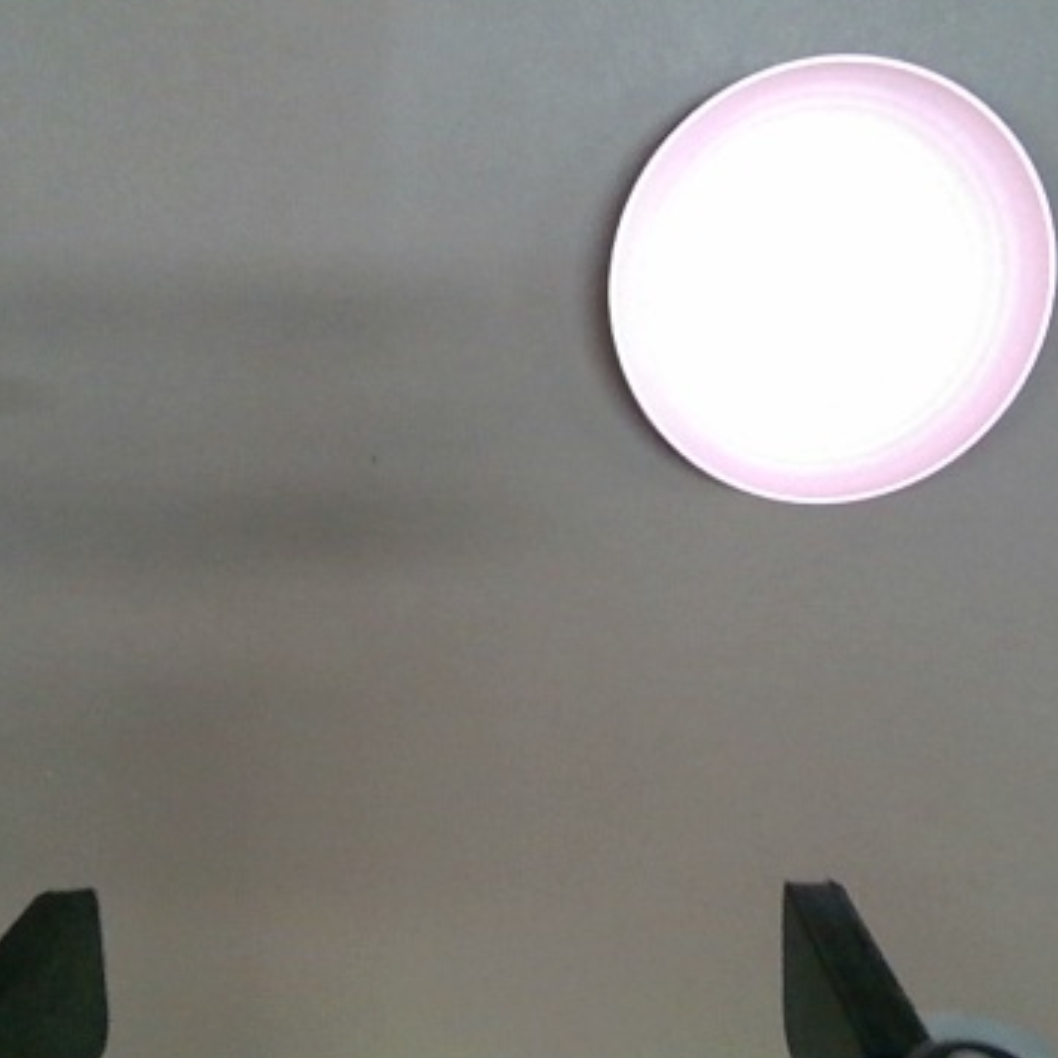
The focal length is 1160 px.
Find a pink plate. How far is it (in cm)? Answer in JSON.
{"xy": [832, 254], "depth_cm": 52.3}
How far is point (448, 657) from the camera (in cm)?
58.7
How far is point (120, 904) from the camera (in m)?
0.629
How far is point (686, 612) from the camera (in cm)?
57.8
